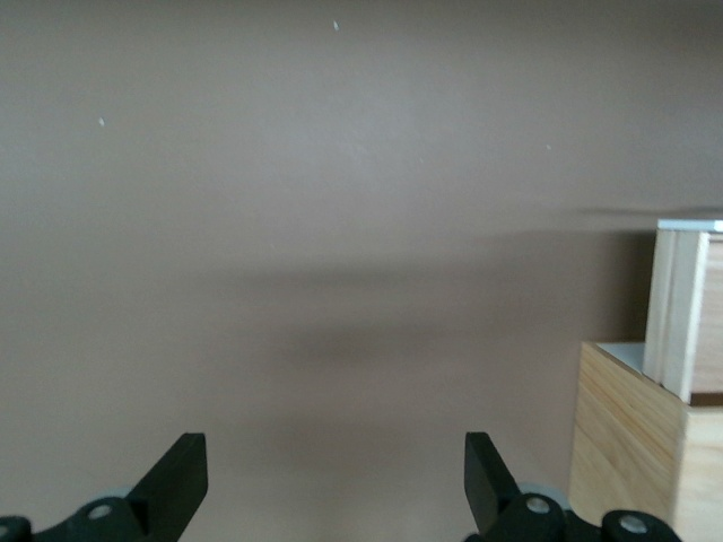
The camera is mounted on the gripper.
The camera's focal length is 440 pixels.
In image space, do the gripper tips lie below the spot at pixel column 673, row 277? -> yes
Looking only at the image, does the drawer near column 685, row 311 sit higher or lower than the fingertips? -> higher
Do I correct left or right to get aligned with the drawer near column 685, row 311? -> right
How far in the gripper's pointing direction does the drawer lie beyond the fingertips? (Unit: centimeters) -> 28.8
